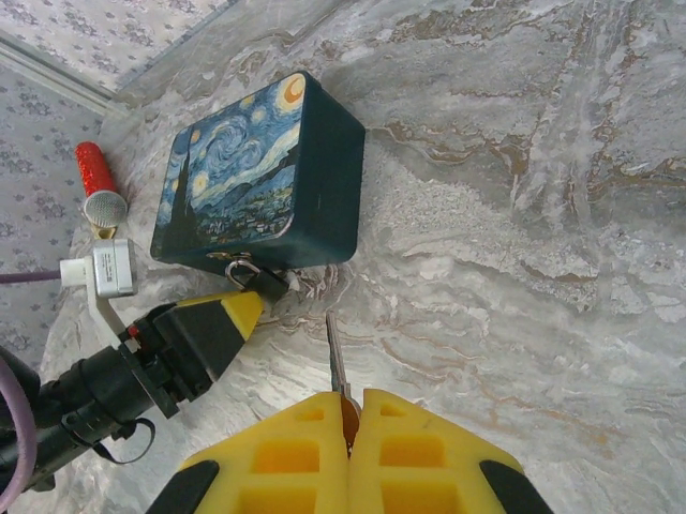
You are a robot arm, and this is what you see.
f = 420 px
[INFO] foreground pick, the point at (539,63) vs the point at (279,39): The point at (539,63).
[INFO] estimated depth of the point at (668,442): 185 millimeters.
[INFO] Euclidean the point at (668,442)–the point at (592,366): 42 millimeters.
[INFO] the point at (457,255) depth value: 272 millimeters.
